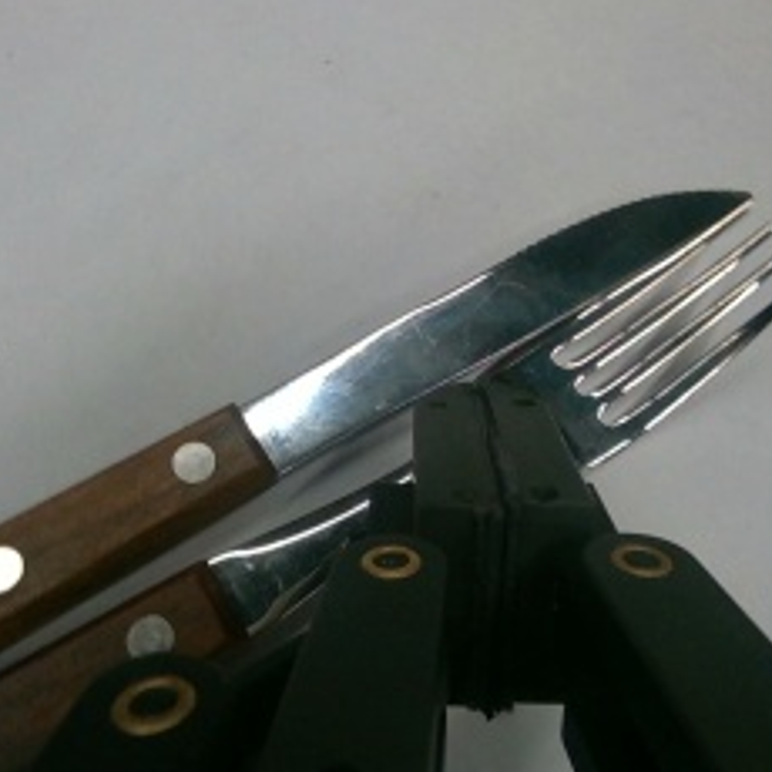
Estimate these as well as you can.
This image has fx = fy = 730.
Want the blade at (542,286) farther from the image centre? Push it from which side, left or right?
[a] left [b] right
[a] left
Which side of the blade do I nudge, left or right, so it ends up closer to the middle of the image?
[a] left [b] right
[b] right
